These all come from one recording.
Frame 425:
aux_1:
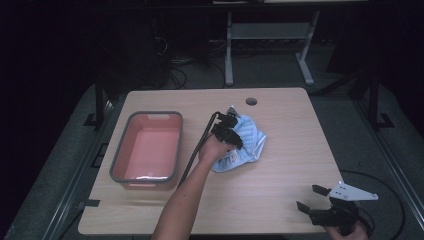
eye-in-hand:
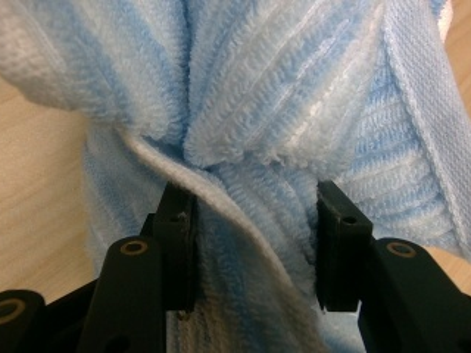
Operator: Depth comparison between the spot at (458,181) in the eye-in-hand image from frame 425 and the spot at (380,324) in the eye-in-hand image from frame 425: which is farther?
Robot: spot at (458,181) in the eye-in-hand image from frame 425
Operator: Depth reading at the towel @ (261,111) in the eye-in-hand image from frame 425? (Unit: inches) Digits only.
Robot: 3.0
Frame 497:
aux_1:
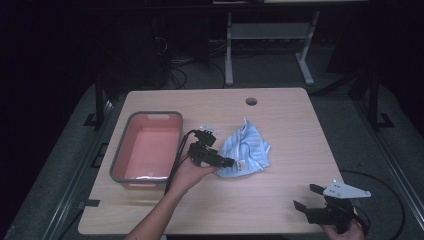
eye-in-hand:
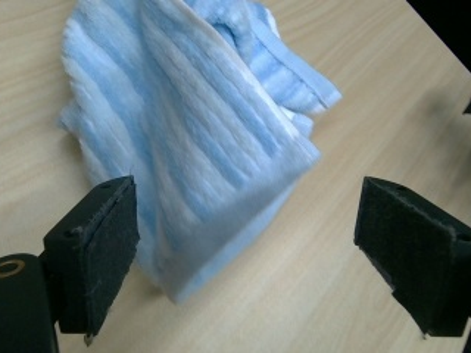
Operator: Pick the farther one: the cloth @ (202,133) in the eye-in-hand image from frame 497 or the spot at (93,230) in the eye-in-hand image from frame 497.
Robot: cloth @ (202,133) in the eye-in-hand image from frame 497
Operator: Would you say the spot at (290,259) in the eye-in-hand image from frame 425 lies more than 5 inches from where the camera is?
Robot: No.
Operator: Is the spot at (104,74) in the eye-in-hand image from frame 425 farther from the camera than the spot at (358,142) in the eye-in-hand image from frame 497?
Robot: No.
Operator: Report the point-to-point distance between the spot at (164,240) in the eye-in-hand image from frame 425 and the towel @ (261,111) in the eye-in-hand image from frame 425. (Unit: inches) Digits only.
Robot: 1.5
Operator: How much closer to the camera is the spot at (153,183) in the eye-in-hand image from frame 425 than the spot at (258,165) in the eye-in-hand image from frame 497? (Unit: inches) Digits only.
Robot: 1.3
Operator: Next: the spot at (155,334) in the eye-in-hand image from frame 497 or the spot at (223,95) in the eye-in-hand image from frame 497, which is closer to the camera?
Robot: spot at (223,95) in the eye-in-hand image from frame 497
